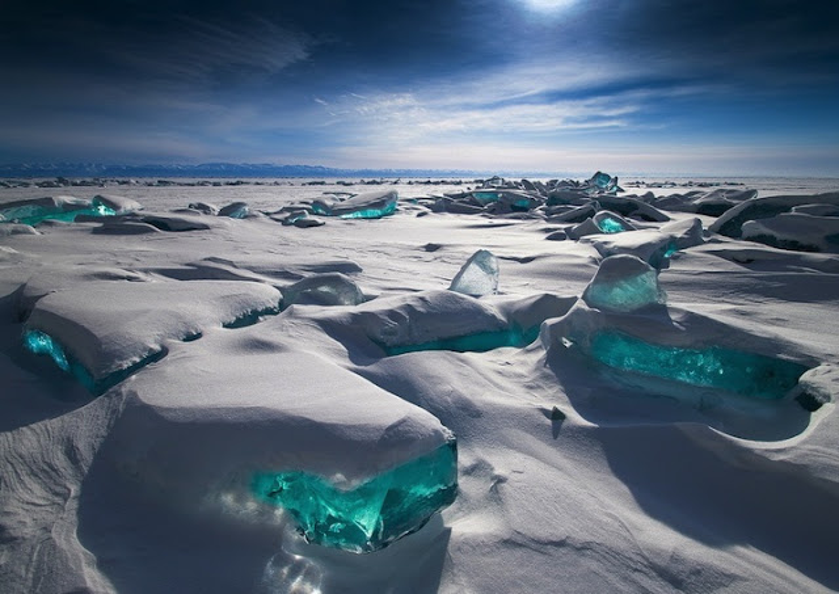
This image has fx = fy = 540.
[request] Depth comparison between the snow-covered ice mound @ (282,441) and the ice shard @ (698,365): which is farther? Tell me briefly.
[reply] Looks like the ice shard.
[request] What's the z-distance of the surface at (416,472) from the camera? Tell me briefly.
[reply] Maybe 4.9 feet.
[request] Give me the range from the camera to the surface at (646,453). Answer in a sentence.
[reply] It's 6.0 feet away.
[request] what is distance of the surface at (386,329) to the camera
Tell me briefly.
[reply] Roughly 8.2 feet.
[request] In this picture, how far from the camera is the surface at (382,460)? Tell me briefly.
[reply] Estimated at 4.8 feet.
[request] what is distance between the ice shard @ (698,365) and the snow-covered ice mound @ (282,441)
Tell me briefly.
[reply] Best guess: 5.8 feet.
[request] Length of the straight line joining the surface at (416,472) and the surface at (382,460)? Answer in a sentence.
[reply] The distance is about 0.4 feet.
